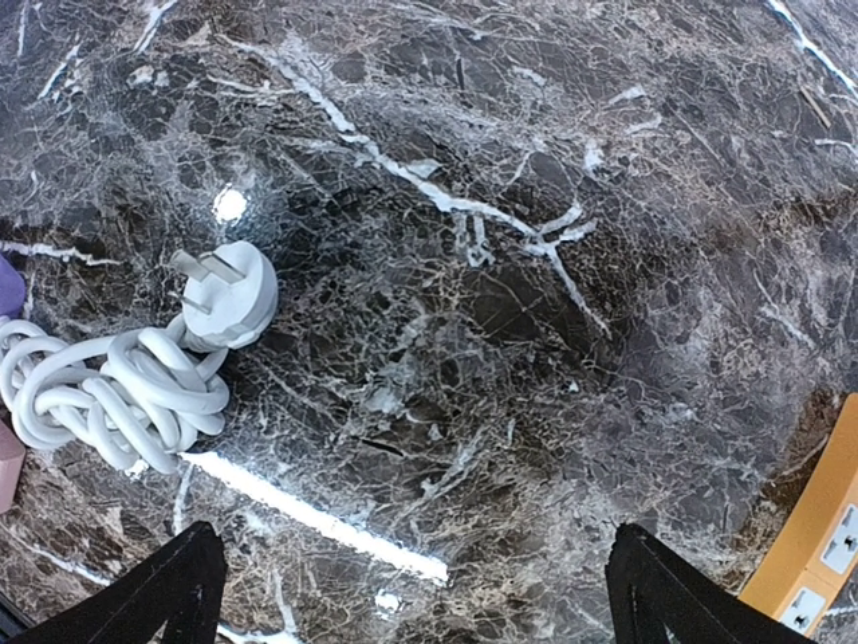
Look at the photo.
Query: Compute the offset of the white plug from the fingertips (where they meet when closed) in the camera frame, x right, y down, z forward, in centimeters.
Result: -5.8, -6.3, 4.3
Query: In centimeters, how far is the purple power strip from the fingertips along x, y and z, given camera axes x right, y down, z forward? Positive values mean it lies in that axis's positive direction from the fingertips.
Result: -20.9, -6.3, 8.1
